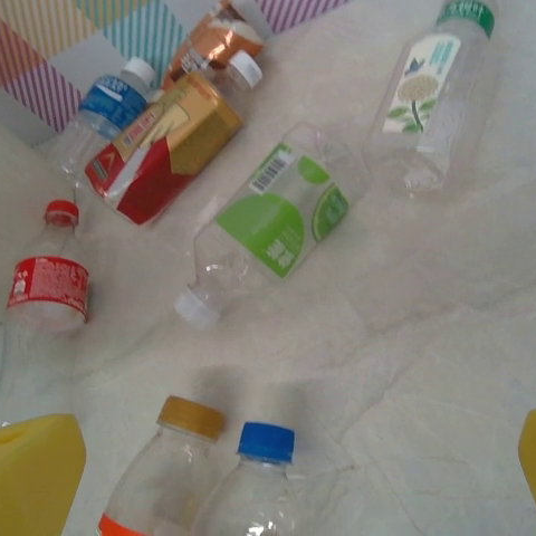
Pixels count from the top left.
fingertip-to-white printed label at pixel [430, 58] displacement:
8.4cm right; 7.0cm up; 23.6cm forward.
